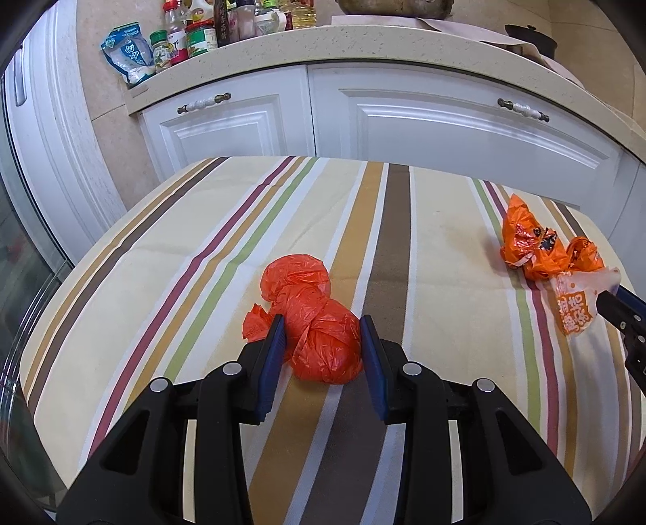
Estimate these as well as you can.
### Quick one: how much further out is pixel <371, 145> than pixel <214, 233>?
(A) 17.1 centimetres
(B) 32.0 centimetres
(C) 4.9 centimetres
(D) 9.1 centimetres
A

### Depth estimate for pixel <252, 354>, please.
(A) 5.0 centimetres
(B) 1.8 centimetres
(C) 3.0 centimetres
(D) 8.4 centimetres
D

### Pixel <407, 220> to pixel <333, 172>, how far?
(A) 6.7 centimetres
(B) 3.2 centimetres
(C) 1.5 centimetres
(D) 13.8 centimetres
D

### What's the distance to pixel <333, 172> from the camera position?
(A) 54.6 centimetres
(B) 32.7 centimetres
B

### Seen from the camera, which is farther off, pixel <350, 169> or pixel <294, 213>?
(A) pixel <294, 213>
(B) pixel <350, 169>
B

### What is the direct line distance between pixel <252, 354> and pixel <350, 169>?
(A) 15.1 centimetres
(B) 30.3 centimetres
B

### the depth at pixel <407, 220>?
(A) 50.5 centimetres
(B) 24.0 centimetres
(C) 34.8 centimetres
B

